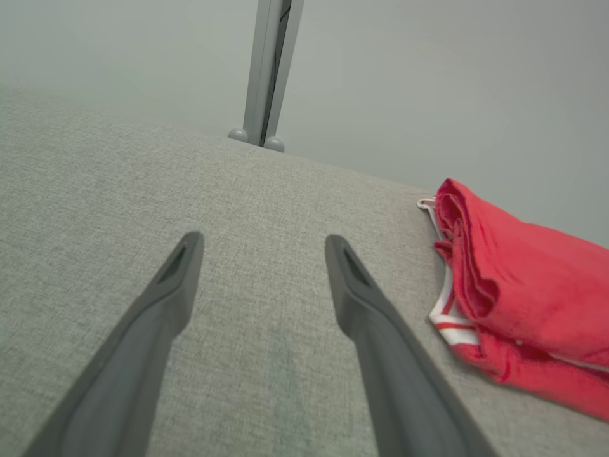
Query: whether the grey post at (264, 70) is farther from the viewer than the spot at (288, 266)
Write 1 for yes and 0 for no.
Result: 1
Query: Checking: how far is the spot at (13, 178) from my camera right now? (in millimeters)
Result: 168
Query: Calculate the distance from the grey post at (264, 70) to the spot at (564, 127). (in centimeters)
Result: 48.2
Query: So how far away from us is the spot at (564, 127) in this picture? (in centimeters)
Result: 51.1
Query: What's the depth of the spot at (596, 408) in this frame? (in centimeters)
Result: 15.6
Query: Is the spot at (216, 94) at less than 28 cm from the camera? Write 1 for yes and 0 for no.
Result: 0
